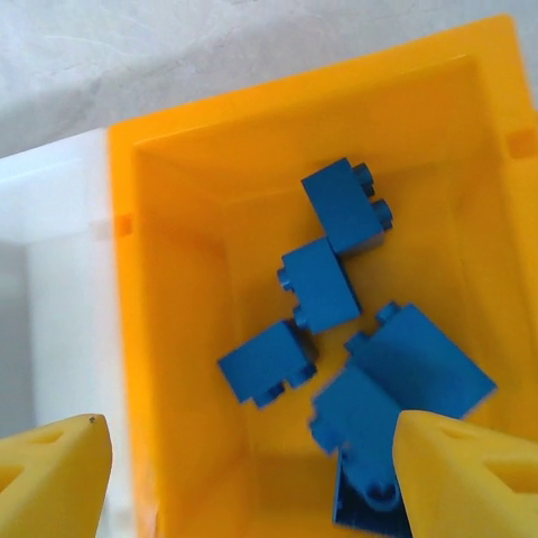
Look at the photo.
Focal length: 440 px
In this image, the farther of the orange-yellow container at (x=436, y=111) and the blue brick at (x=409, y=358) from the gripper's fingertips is the orange-yellow container.
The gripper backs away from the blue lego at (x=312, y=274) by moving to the left.
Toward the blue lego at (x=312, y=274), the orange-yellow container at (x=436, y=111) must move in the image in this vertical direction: down.
